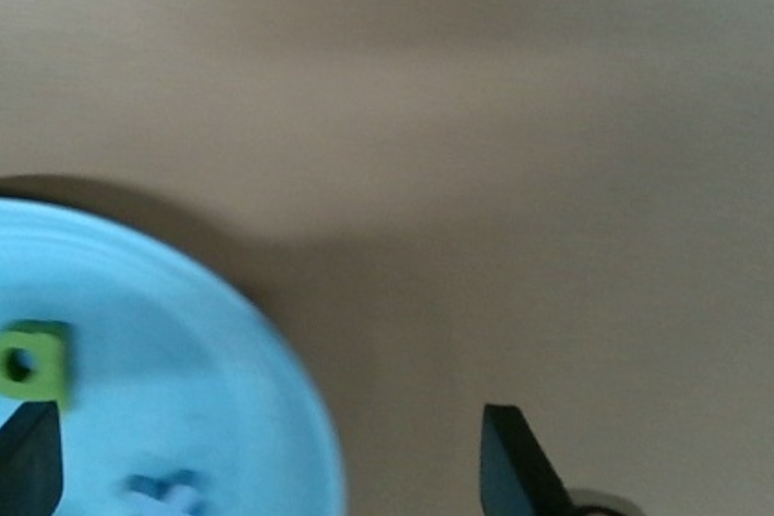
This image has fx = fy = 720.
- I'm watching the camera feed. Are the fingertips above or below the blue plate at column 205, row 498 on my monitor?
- above
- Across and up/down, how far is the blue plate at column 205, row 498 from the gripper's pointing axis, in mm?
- 27 mm left, 55 mm down
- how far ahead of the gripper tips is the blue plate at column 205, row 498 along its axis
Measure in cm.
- 7.3 cm
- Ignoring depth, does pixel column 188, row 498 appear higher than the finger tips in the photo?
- no
